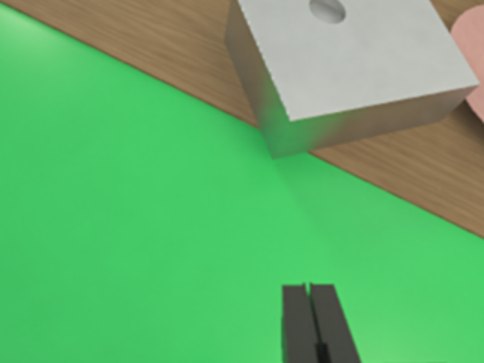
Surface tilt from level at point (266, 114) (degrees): 90
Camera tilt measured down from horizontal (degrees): 62
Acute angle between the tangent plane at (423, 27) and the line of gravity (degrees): 90
